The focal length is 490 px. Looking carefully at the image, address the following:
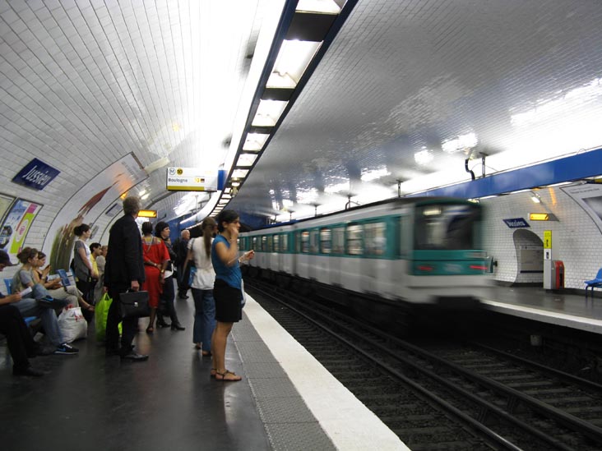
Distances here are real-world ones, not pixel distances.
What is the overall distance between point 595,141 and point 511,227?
4.59 metres

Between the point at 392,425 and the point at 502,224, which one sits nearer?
the point at 392,425

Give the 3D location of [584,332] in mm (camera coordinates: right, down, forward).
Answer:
(4750, 1793, 8133)

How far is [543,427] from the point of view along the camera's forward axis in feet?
15.7

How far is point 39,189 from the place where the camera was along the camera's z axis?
822 cm

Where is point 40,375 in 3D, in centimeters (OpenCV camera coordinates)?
(-223, 128, 416)

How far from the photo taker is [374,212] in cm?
929

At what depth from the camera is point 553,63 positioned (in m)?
7.84

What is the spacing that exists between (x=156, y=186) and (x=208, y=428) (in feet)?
50.6

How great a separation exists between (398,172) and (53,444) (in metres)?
15.8

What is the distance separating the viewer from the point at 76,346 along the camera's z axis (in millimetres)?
5453

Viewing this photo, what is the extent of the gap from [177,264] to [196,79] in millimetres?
3684

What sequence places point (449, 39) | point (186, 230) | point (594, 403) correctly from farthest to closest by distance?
1. point (186, 230)
2. point (449, 39)
3. point (594, 403)

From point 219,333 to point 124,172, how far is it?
29.7 feet

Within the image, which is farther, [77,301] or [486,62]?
[486,62]

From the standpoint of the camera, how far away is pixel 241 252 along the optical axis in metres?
27.9

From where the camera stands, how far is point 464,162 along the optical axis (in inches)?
599

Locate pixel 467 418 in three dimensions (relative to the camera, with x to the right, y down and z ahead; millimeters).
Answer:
(1564, 1815, 4555)

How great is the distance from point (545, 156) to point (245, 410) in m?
12.8

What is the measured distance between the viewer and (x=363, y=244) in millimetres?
9742

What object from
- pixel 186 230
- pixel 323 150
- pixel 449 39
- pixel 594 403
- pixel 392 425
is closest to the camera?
pixel 392 425

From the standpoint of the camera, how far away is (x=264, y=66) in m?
7.95
